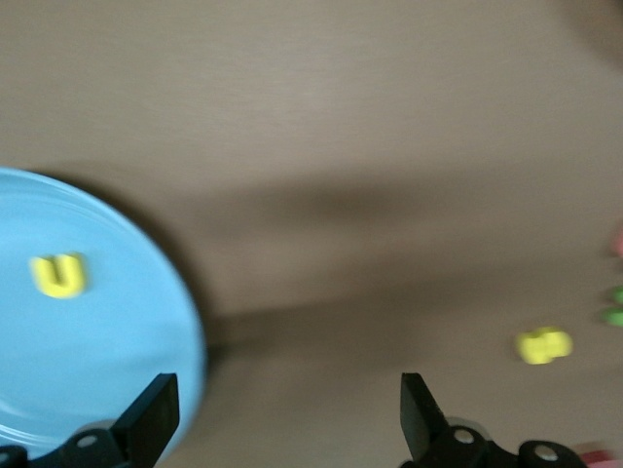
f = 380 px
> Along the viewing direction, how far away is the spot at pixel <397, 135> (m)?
About 0.205 m.
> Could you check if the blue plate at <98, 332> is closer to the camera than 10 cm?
No
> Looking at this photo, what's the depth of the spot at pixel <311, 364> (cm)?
It's roughly 23.8 cm from the lens.
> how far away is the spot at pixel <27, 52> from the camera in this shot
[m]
Looks like 0.192 m.
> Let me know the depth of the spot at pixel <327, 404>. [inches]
I'd estimate 9.6 in.
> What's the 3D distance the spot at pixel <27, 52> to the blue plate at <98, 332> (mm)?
155 mm
